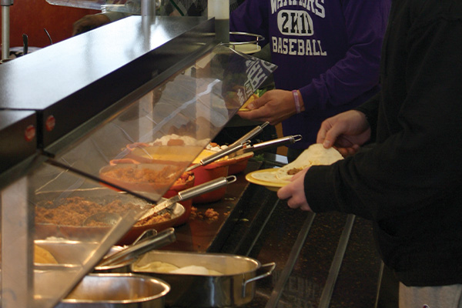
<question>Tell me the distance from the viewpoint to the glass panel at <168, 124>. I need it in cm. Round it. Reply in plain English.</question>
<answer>The glass panel at <168, 124> sits 171 centimeters from the camera.</answer>
